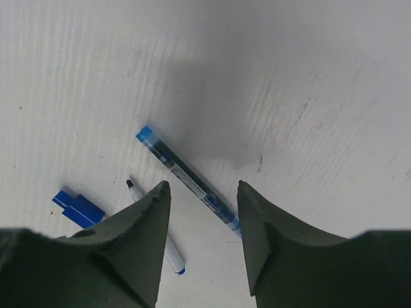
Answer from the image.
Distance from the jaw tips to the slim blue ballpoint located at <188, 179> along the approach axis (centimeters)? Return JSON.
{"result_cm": 1.0}
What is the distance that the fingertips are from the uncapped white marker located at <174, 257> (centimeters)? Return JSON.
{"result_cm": 7.8}
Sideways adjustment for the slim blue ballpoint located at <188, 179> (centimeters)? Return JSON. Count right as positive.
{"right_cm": -1.1}
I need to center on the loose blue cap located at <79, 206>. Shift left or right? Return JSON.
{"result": "left"}
